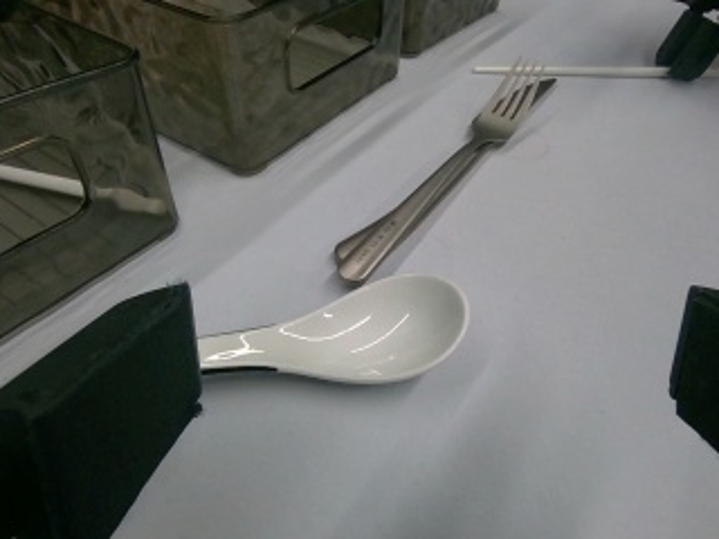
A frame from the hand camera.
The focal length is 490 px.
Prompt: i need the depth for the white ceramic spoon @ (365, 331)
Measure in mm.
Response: 189 mm

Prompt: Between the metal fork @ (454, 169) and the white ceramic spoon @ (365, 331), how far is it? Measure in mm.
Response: 112 mm

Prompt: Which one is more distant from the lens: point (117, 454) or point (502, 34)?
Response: point (502, 34)

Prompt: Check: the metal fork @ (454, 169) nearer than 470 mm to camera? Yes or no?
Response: yes

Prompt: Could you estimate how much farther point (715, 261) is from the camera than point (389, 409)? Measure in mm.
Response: 53 mm

